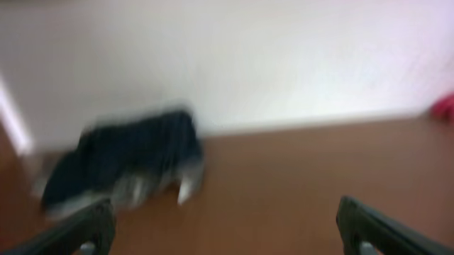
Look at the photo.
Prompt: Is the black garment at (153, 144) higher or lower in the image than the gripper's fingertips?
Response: Higher.

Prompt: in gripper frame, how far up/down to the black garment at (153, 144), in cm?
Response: Down: 15.6 cm.

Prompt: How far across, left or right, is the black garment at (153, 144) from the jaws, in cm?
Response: Left: 14.6 cm.

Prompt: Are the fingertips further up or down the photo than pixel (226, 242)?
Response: Up.

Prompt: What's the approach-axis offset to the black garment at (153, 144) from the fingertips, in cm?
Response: 32.0 cm.

